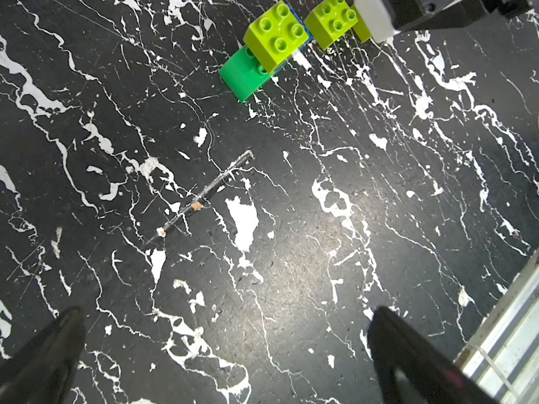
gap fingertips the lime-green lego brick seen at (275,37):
17 centimetres
